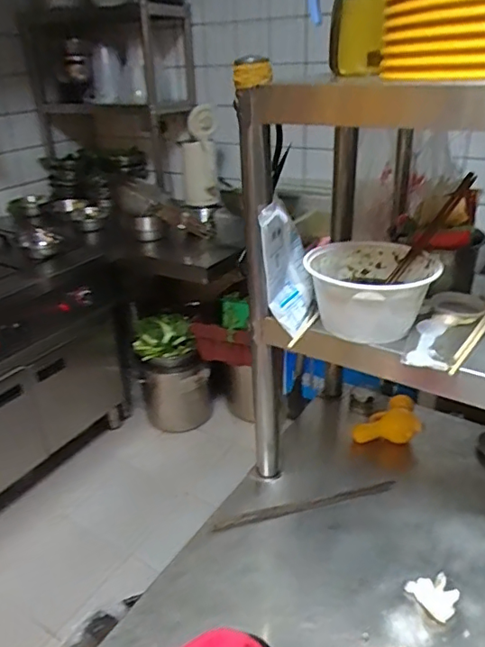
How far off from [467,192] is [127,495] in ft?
4.749

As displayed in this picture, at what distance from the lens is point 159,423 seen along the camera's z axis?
6.690ft

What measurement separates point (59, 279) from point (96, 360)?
40.8 cm

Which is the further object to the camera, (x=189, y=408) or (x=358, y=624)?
(x=189, y=408)

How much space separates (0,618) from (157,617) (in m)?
1.082

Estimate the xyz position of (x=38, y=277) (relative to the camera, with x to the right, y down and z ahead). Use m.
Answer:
(-0.677, -0.151, 1.719)

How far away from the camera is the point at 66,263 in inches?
70.34

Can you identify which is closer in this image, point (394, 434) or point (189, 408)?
point (394, 434)

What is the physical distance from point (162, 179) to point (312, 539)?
7.214 feet

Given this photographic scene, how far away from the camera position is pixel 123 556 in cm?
155.3

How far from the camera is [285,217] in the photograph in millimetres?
665

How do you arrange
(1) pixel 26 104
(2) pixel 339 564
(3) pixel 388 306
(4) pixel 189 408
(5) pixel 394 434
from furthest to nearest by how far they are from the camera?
(1) pixel 26 104 > (4) pixel 189 408 > (5) pixel 394 434 > (2) pixel 339 564 > (3) pixel 388 306

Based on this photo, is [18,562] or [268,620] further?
[18,562]

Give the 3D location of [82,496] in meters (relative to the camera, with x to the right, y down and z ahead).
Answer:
(-0.528, 0.570, 1.713)

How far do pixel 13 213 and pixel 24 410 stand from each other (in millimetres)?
1029

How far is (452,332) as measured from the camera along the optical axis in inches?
24.97

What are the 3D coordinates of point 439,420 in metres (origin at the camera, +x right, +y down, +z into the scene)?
(0.352, 0.173, 0.927)

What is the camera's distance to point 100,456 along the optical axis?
1.888 meters

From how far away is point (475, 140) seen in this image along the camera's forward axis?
170.7 centimetres

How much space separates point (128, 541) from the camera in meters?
1.589

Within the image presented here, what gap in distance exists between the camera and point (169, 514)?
166.8cm

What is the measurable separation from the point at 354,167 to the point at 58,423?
1382 mm

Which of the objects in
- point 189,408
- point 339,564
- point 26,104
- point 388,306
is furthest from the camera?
point 26,104
